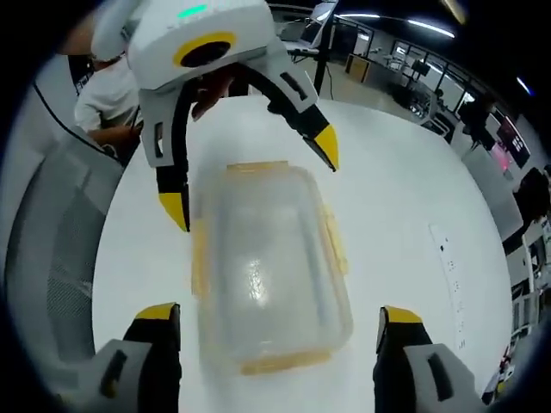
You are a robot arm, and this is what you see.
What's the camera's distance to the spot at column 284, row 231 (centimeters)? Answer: 22.3 centimetres.
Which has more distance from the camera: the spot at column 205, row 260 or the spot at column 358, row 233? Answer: The spot at column 358, row 233.
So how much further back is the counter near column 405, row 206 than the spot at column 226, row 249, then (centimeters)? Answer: 5.8 centimetres.
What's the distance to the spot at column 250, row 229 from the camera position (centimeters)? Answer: 22.0 centimetres.
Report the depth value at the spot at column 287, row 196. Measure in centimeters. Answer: 24.9 centimetres.
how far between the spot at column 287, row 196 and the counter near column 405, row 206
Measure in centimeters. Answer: 21.4 centimetres.
